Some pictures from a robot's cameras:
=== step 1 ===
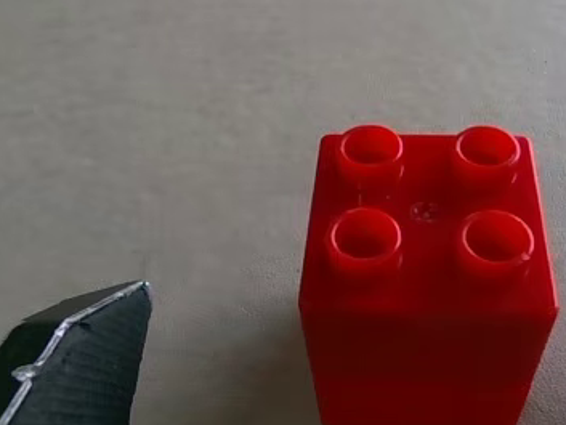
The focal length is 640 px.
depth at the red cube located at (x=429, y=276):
3.1 inches
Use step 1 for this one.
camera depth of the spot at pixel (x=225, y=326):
4.6 inches
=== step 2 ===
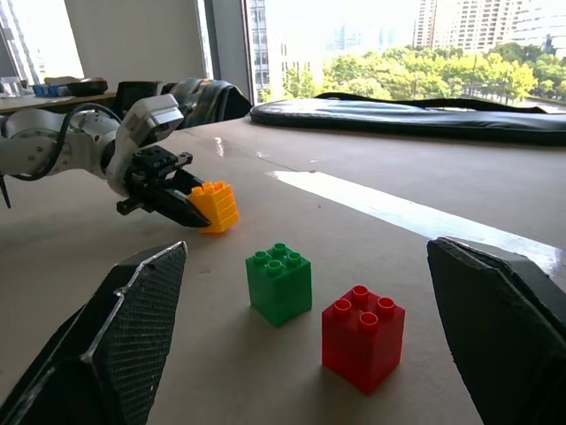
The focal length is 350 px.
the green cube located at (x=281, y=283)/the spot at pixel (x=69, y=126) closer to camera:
The green cube located at (x=281, y=283)
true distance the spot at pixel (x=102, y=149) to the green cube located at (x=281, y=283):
9.9 inches
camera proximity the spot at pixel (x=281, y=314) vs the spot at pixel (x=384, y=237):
The spot at pixel (x=281, y=314)
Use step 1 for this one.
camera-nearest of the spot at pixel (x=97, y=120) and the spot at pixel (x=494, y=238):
The spot at pixel (x=494, y=238)
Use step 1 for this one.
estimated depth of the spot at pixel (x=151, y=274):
5.0 inches
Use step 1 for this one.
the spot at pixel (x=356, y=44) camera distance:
6.7 inches
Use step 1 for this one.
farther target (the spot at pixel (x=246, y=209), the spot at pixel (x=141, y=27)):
The spot at pixel (x=141, y=27)
